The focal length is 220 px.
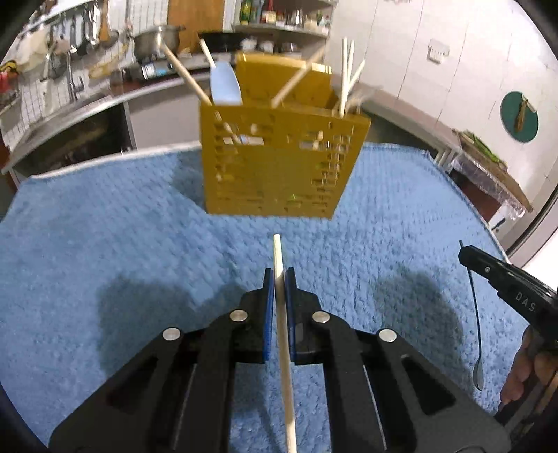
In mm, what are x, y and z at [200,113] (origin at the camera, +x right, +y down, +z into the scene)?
(-63, -88, 150)

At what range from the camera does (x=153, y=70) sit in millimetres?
628

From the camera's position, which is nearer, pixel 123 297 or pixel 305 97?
pixel 123 297

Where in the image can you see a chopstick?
(283, 334)

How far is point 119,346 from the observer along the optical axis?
0.401 feet

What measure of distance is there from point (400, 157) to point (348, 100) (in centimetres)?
30.3

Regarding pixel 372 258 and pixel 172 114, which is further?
pixel 172 114

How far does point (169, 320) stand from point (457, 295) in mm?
341

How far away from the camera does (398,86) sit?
1116 millimetres

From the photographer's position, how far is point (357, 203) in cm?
29.2

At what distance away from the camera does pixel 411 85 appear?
3.434ft

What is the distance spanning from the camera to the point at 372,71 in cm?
116.6

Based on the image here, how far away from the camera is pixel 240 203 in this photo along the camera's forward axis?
0.230 meters

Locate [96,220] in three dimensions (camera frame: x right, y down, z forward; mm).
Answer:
(-229, -2, 199)

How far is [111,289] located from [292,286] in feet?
0.587

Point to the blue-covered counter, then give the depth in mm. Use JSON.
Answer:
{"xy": [105, 244], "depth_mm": 183}

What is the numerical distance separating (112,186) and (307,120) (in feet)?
0.908

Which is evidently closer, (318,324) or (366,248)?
(318,324)

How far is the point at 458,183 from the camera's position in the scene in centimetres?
87.5
